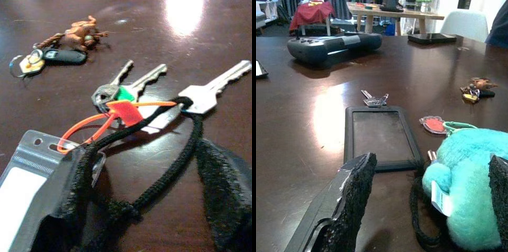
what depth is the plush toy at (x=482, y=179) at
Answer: 116 mm
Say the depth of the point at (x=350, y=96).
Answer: 289 mm
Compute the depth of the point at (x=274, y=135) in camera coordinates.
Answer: 209 mm
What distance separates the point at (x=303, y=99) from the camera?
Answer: 275 mm
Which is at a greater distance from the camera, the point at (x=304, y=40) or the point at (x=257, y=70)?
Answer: the point at (x=304, y=40)
